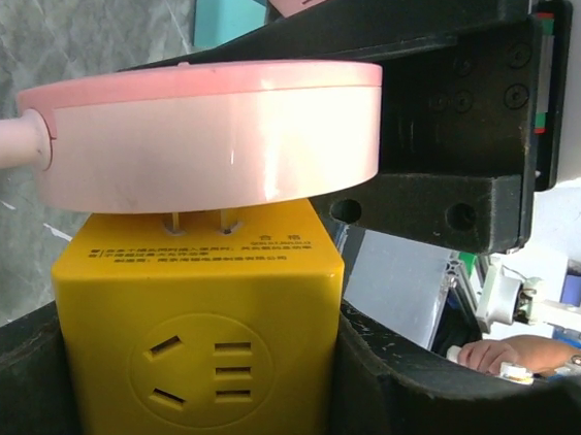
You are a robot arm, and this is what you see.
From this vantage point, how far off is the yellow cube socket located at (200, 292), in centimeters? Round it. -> approx. 9 cm
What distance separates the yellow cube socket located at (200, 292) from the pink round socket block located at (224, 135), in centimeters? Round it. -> approx. 3 cm
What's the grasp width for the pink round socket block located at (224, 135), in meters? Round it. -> approx. 0.03 m
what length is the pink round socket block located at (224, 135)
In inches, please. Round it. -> approx. 3 in
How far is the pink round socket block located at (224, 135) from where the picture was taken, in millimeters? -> approx. 87 mm
